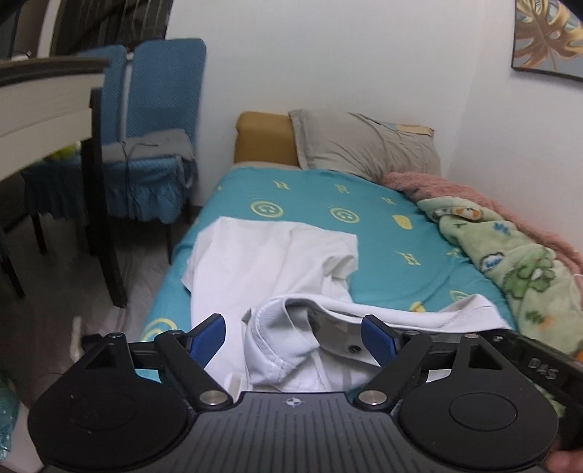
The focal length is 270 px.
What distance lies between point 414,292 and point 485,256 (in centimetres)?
31.6

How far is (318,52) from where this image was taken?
931 millimetres

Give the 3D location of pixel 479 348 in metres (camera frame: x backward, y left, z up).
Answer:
(-0.081, -0.070, -0.035)

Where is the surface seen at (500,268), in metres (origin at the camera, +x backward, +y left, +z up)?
(-0.536, -0.517, -0.035)

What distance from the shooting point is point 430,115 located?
1.089 m

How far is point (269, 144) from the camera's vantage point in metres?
1.004

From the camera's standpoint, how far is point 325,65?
0.966 meters

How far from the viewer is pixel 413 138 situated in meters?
1.027

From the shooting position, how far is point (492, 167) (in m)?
0.934

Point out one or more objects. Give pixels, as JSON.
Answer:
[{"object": "collar", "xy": [277, 338]}, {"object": "white polo shirt", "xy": [255, 262]}]

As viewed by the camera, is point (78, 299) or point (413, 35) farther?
point (413, 35)

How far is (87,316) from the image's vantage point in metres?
0.697

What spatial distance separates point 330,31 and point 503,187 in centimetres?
99.8

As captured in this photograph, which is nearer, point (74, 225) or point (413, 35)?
point (413, 35)

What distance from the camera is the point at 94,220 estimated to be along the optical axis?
58.8 cm

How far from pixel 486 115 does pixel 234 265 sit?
133.7 centimetres

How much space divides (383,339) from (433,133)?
54.24 inches

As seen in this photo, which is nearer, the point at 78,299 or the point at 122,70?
the point at 78,299
